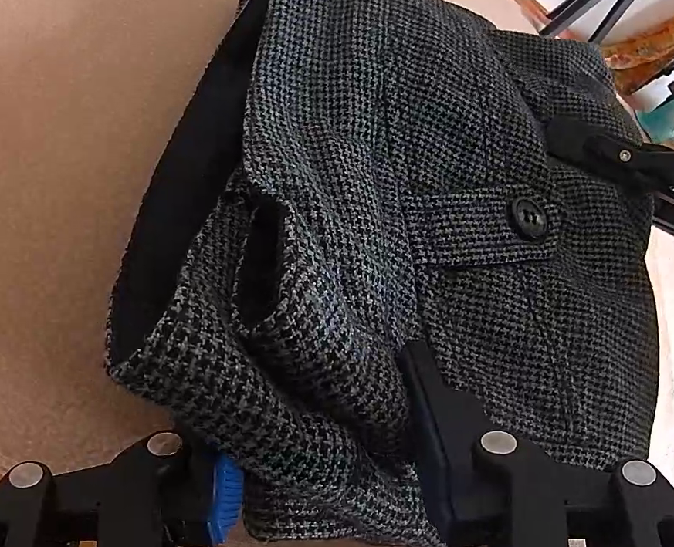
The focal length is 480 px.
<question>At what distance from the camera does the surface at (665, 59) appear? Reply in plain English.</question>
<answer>Around 18.6 inches.</answer>
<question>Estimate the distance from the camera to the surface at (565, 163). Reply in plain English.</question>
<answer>7.0 inches from the camera.</answer>
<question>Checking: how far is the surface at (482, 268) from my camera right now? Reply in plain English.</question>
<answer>I'd say 6.0 inches.</answer>
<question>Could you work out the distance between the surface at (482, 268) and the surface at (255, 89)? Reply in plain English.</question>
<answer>Straight line: 3.6 inches.</answer>
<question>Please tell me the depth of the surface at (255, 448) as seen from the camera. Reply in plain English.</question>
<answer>3.5 inches from the camera.</answer>
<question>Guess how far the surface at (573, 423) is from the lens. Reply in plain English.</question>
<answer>5.5 inches from the camera.</answer>
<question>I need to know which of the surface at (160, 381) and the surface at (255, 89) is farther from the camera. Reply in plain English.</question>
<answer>That would be the surface at (255, 89).</answer>
